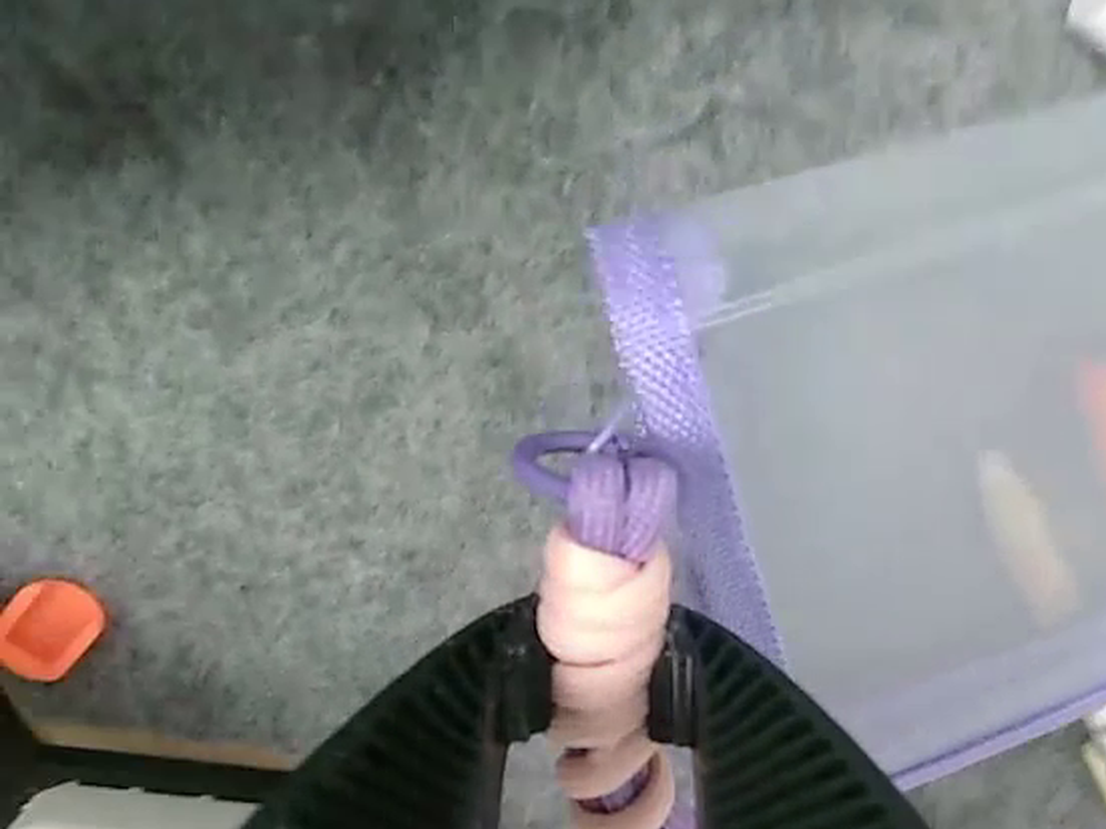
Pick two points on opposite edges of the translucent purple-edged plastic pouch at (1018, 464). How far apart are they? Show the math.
Actual size: about 13.9 cm
Endpoints: (932, 141), (1084, 711)
Size in the image = sqrt((1084 - 932)^2 + (711 - 141)^2) = 590 px
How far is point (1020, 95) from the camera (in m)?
0.18
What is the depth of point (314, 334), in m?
0.18
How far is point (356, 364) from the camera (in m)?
0.18
